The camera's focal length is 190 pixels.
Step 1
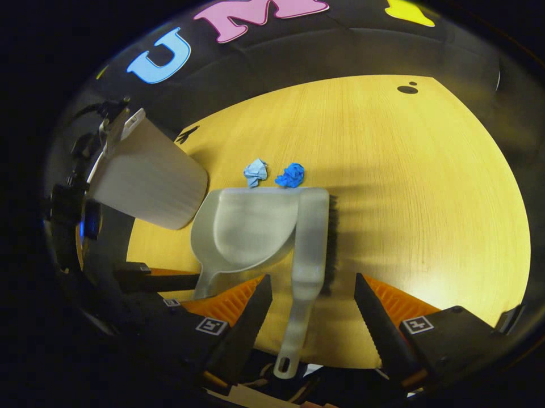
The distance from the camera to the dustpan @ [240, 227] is 291 mm.
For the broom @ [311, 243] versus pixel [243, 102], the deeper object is pixel [243, 102].
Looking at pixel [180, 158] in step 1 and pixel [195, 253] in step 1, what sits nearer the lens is pixel [195, 253] in step 1.
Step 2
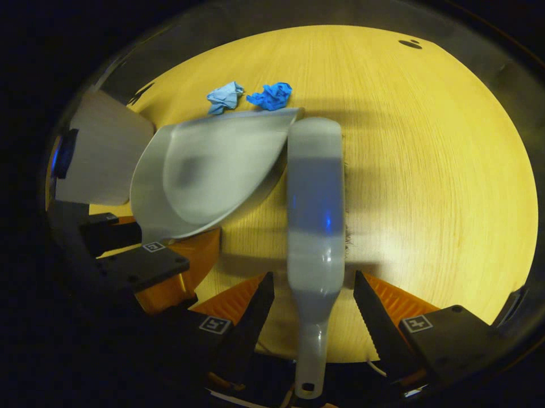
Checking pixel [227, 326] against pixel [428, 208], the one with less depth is pixel [227, 326].
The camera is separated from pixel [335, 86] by 162 mm.
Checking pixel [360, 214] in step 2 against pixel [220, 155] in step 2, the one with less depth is pixel [360, 214] in step 2.
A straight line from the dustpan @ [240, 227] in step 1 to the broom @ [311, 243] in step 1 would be 147 mm long.
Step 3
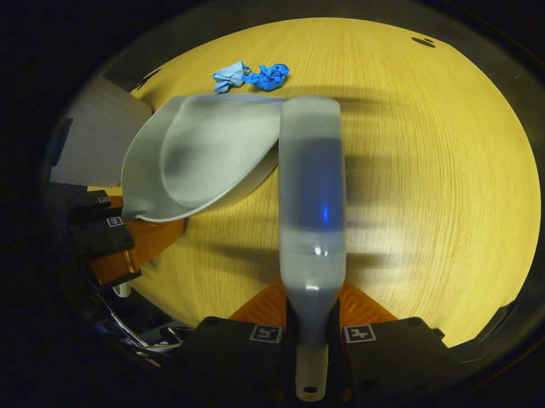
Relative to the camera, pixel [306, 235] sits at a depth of 80 mm.
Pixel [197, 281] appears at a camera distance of 187 mm.
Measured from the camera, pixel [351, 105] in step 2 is 153 mm away.
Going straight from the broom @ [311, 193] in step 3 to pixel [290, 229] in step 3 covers 22 mm.
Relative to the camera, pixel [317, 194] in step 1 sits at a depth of 197 mm.
